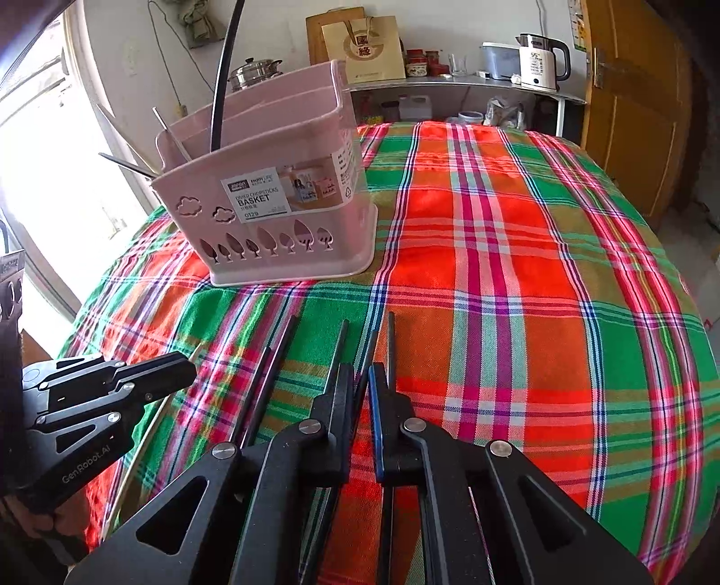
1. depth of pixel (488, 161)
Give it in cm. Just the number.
27.7
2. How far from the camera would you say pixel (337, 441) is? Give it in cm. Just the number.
7.0
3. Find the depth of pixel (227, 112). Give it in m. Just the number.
0.178
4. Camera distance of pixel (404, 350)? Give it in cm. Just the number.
14.8
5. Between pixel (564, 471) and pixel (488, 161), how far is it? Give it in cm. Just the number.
32.1
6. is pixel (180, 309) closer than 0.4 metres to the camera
Yes
